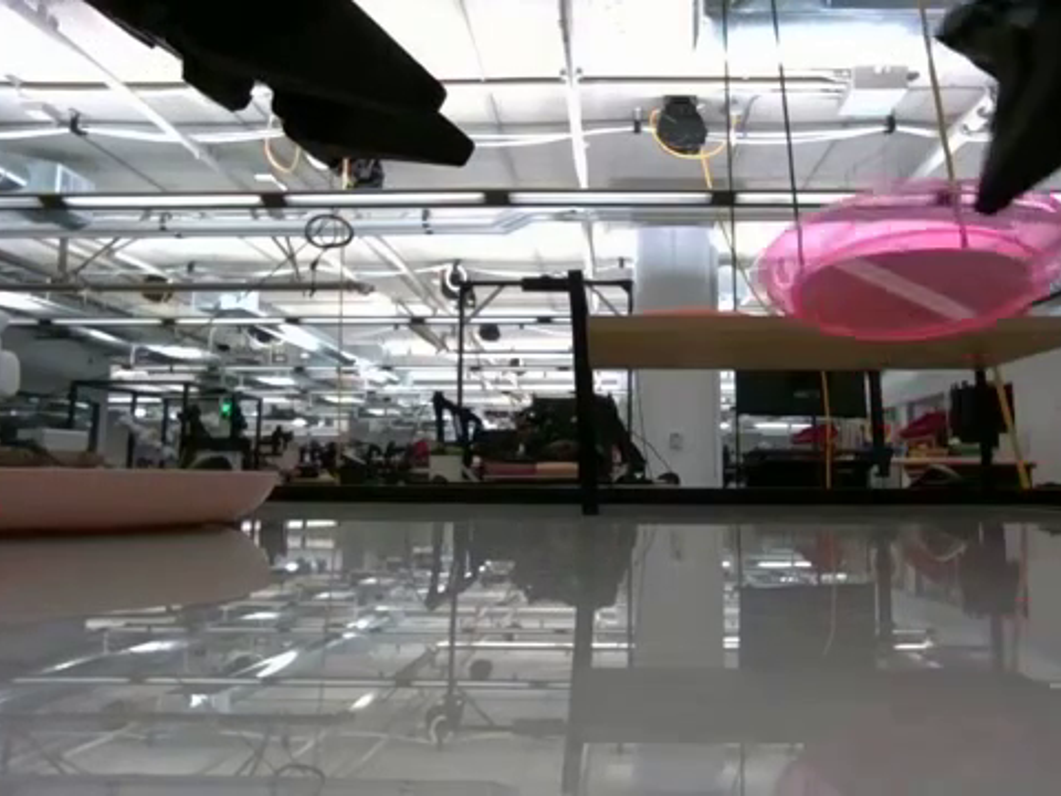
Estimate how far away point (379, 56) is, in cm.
23.8
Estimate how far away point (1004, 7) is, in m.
0.346
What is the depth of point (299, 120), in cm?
32.6
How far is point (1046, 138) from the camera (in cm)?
29.7
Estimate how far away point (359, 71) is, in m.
0.238
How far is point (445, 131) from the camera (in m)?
0.296
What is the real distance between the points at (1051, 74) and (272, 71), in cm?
28.9
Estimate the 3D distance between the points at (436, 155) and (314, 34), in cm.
6.9
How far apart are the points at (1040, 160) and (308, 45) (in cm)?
28.6
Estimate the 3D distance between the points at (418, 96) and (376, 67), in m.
0.016
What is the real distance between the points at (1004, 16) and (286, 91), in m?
0.340
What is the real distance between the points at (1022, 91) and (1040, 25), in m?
0.028
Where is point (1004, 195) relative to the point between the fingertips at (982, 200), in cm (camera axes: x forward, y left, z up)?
-0.6, -0.7, 0.0
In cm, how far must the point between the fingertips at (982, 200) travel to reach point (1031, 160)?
2.3
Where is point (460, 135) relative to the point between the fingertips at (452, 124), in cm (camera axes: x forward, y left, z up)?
2.5, 0.2, 0.5
